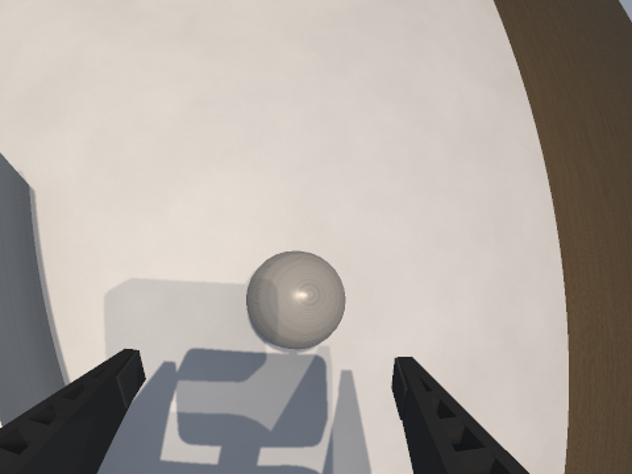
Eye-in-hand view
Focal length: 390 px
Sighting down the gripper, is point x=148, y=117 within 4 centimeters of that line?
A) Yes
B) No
B) No

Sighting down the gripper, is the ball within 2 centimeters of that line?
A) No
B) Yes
B) Yes

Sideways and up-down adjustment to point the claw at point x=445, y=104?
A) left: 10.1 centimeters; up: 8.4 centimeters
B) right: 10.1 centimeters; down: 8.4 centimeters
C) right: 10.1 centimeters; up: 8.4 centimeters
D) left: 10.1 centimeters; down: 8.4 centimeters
C) right: 10.1 centimeters; up: 8.4 centimeters

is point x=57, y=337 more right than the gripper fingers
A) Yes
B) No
B) No

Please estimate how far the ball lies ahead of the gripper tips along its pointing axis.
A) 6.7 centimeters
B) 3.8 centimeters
B) 3.8 centimeters

